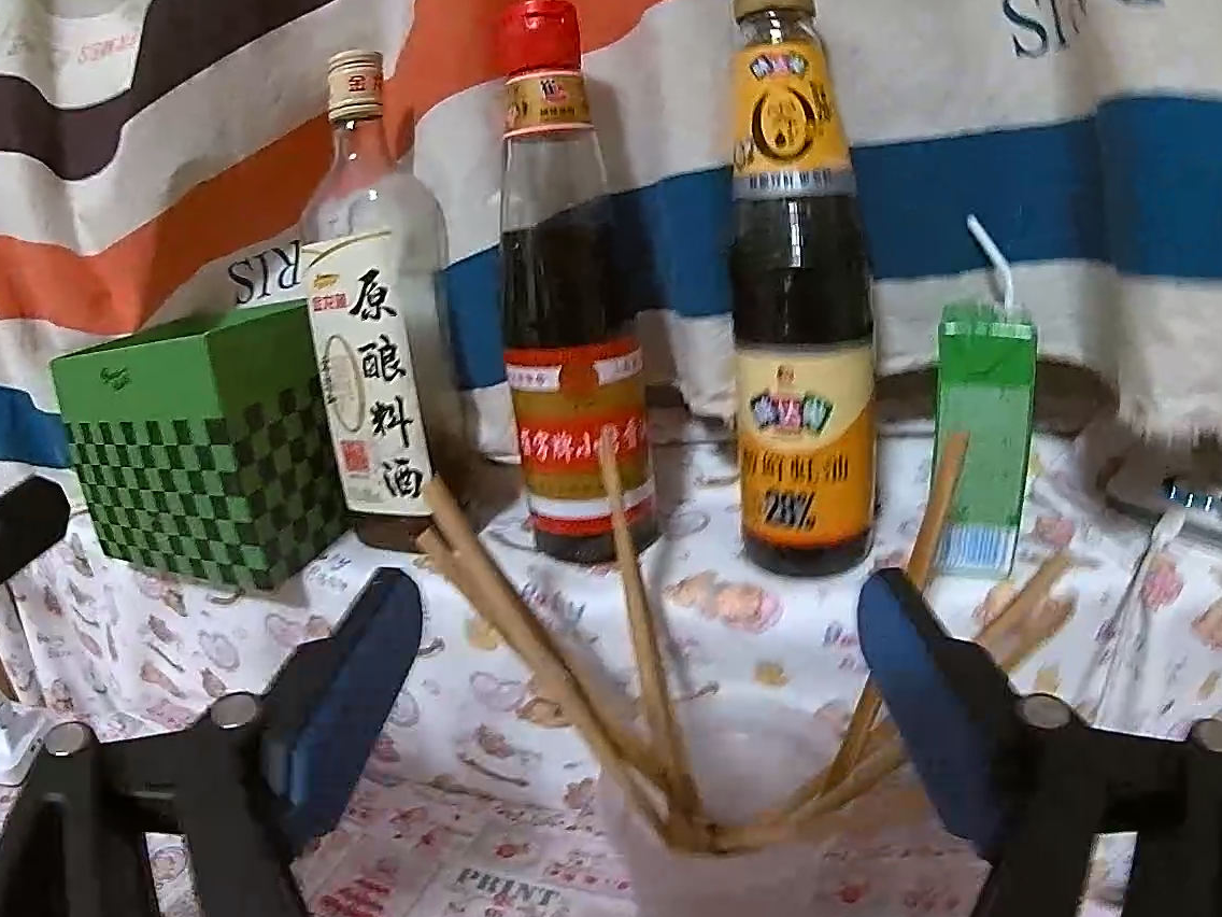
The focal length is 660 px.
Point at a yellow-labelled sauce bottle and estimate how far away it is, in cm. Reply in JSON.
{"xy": [795, 318], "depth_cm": 24.1}
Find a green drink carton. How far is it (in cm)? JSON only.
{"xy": [988, 435], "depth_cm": 23.4}
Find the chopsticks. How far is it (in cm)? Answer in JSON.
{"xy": [631, 584], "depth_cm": 24.3}
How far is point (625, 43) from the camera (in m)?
0.283
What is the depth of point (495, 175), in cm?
29.3
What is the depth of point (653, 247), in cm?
30.2
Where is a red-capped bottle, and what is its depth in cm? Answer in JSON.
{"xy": [566, 318], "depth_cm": 27.5}
